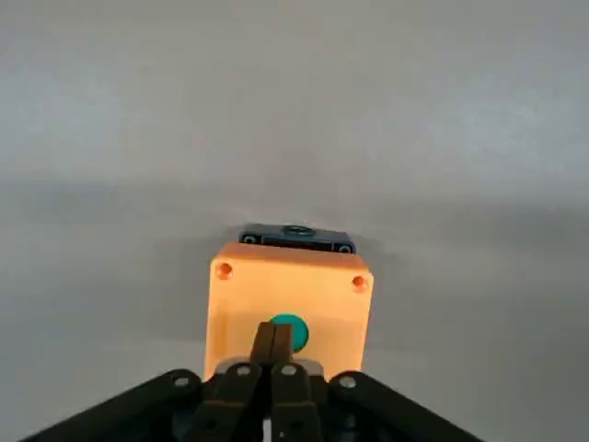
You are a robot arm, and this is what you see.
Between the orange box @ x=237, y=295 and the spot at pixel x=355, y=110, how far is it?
14.1cm.
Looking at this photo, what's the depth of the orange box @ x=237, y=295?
16.7cm.
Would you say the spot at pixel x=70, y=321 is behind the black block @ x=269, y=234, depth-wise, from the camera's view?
Yes.
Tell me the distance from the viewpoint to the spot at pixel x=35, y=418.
26.6cm.
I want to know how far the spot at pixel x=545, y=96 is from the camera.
22.8cm.
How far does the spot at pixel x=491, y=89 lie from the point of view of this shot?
22.8cm.
